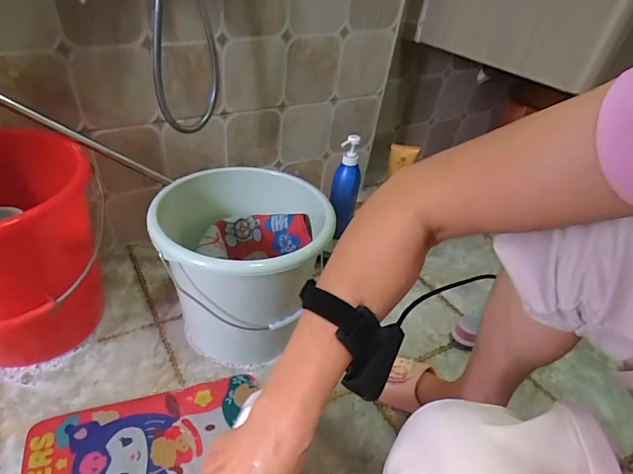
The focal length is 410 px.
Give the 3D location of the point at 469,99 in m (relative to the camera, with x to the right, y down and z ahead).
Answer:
(0.507, -0.459, 1.527)

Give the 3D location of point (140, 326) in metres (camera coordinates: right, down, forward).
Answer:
(-0.366, 0.185, 0.782)

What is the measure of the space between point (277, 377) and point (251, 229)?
19.84 inches

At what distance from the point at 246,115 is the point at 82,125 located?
1.183ft

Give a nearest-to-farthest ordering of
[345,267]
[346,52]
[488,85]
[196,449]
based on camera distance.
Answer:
[345,267], [196,449], [346,52], [488,85]

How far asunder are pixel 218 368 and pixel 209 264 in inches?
10.70

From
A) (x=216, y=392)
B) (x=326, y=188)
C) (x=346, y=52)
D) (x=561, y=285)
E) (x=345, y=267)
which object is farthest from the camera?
(x=326, y=188)

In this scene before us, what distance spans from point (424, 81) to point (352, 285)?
1.17m

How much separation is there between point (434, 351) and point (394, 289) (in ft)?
1.83

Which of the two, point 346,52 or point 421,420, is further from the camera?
point 346,52

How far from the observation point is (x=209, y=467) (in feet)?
1.06

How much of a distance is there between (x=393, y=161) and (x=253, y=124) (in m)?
0.40

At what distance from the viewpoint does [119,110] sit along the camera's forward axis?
86.0 cm

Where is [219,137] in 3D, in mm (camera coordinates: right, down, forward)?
(-240, -236, 989)

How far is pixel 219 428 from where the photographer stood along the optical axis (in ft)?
2.07

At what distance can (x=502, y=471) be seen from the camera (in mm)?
256

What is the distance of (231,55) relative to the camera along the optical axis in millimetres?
909

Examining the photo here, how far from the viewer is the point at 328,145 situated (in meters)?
1.17

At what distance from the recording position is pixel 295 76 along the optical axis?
1.00 m

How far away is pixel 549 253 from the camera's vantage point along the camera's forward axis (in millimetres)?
381

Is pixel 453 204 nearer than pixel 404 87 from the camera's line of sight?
Yes

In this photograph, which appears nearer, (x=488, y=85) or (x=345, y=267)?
(x=345, y=267)

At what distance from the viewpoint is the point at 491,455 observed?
262 mm
